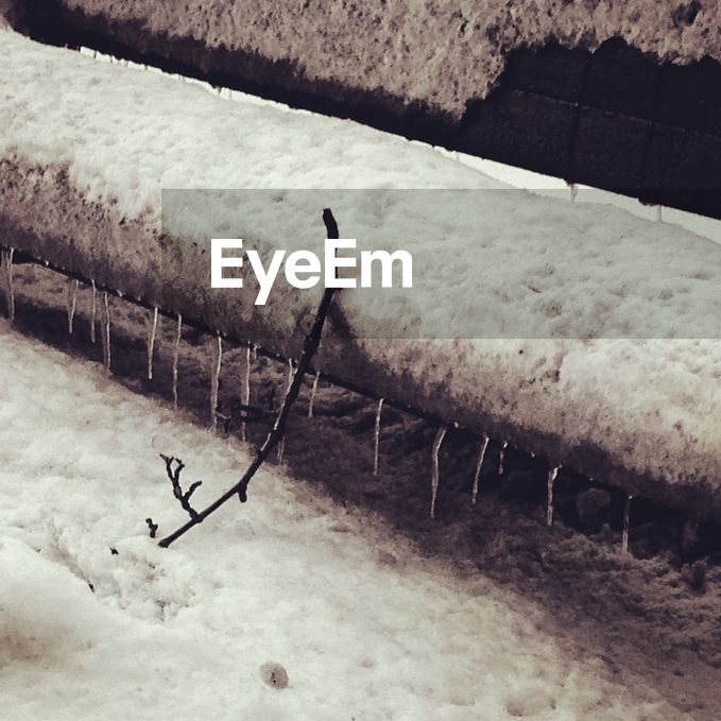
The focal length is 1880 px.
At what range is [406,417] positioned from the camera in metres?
3.67

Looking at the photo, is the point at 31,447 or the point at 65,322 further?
the point at 65,322

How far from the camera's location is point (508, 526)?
3.23 m

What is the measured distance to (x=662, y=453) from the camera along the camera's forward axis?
250 cm

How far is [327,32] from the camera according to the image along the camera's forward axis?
3667 millimetres

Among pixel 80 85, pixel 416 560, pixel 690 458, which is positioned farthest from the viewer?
pixel 80 85

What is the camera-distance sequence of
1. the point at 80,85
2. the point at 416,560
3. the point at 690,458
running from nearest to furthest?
the point at 690,458 → the point at 416,560 → the point at 80,85

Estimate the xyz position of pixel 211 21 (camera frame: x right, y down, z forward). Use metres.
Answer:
(-0.31, -0.71, 3.90)

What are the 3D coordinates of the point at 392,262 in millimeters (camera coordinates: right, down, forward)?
(50, -152, 2916)

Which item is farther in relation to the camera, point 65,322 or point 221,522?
point 65,322

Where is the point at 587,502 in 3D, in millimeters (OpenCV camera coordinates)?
(404, 252, 3351)

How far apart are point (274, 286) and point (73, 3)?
150cm

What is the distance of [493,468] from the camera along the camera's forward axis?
349cm

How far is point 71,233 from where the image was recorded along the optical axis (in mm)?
3349

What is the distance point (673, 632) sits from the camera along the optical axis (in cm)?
293

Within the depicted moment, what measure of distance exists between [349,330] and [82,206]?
2.24 ft

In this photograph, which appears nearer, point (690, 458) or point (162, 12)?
point (690, 458)

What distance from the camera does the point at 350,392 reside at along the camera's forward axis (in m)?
3.78

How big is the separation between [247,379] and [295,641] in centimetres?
91

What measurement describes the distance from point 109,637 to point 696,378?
0.86m

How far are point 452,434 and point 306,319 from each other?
2.64ft

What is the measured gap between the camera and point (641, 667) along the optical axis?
282 cm

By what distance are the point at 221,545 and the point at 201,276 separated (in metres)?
0.45
